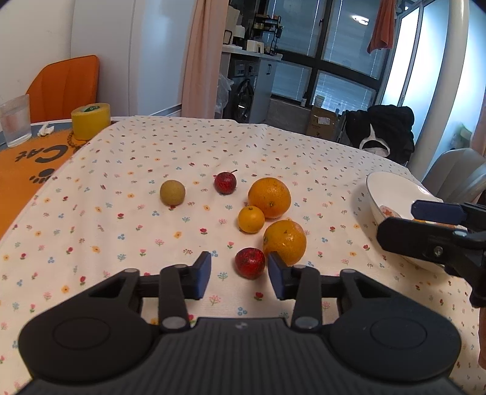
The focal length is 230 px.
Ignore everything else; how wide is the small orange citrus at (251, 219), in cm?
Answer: 3 centimeters.
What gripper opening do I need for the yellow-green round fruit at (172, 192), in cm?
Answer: 3 centimeters.
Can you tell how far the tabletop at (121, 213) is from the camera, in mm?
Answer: 206 millimeters.
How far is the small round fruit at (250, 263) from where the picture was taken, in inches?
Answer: 7 inches.
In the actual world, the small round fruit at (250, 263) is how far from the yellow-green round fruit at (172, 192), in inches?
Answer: 4 inches.
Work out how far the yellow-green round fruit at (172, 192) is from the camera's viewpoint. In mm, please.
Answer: 221 millimeters.
